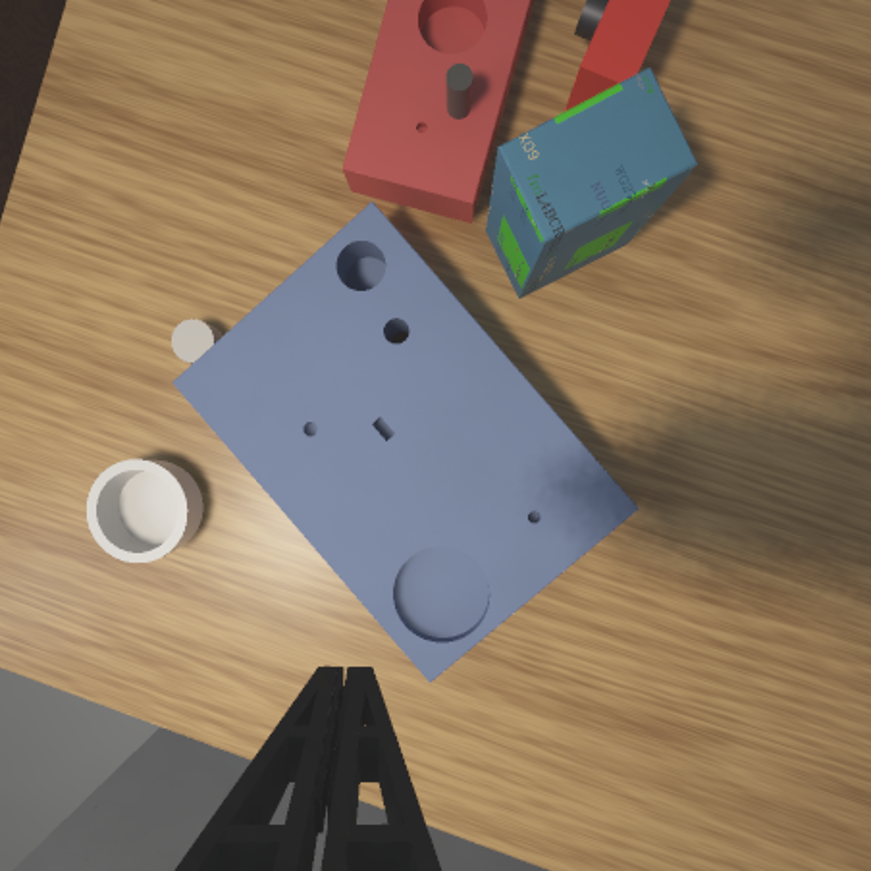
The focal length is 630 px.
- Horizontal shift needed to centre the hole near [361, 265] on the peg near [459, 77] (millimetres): 82
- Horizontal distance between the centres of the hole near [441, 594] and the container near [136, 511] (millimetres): 147
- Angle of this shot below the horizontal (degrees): 88
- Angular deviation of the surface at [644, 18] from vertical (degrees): 90
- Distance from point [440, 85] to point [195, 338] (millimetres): 158
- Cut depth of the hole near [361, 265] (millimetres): 25
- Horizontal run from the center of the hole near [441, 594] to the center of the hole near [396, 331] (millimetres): 117
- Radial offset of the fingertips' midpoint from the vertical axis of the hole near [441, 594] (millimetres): 28
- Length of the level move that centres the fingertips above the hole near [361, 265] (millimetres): 120
